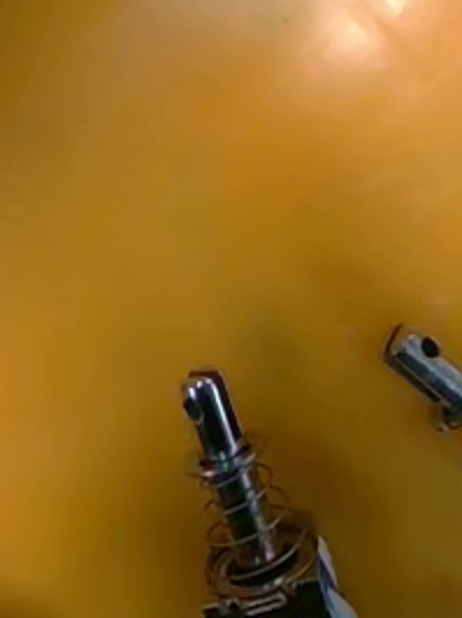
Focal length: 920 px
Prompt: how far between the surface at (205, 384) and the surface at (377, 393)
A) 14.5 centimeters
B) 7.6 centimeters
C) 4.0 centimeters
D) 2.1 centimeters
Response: D)

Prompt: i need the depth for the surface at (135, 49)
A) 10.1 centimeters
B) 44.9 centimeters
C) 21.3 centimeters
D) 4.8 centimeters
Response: A)

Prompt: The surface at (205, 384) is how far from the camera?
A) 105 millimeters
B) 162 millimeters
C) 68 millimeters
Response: A)

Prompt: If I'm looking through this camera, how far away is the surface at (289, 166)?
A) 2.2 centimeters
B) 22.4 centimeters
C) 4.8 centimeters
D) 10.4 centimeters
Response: D)

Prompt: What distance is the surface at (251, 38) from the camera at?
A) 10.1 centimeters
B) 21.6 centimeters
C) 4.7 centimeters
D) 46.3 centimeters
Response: A)

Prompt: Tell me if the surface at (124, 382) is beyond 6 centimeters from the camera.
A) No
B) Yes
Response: B)

